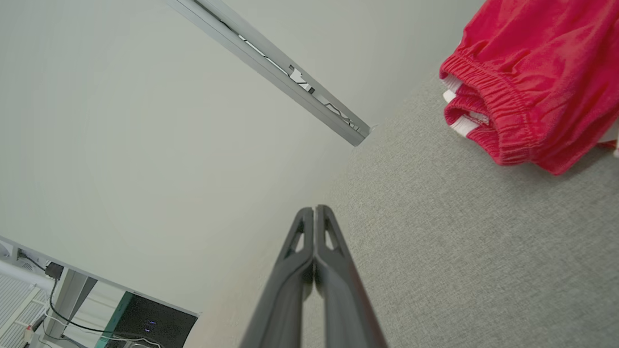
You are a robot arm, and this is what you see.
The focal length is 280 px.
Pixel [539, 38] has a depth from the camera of seven inches.
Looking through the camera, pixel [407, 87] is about twenty-six inches away.
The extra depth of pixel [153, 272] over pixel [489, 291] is thirty-two inches.
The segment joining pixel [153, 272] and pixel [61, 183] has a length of sixteen inches.
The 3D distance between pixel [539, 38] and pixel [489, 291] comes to seven inches.
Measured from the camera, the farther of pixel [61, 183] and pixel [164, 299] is pixel [164, 299].
